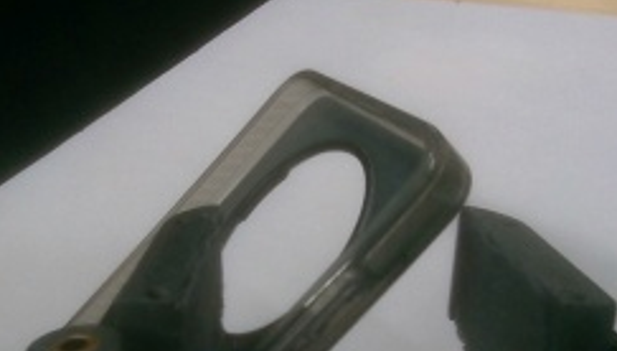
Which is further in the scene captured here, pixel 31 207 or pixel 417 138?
pixel 31 207

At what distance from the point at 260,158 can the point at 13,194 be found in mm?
329

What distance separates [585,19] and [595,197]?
0.491ft

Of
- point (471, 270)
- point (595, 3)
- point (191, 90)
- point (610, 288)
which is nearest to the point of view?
point (471, 270)

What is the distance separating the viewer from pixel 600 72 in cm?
29.4

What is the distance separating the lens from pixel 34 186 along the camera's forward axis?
15.88 inches

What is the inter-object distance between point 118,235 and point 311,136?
221 mm

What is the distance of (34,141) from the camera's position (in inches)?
36.12

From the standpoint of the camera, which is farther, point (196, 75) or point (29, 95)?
point (29, 95)

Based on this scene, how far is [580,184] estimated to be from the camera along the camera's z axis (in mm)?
241

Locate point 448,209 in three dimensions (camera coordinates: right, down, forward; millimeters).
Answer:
(25, 6, 101)

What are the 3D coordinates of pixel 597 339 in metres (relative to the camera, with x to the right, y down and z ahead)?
(0.037, 0.021, 0.070)

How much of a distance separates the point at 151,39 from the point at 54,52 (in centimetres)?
19.1

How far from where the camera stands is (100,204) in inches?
13.96

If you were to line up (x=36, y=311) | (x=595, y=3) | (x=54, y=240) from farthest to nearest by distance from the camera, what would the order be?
(x=595, y=3), (x=54, y=240), (x=36, y=311)

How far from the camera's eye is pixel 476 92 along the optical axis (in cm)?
31.5

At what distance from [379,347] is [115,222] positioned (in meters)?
0.193

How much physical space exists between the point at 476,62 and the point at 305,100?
223 millimetres

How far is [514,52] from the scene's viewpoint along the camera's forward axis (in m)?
0.335

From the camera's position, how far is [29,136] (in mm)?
910

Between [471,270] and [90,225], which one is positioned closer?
[471,270]

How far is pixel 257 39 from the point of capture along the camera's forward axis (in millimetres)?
471

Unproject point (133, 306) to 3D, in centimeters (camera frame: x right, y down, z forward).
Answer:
(-2.3, 1.8, 7.2)
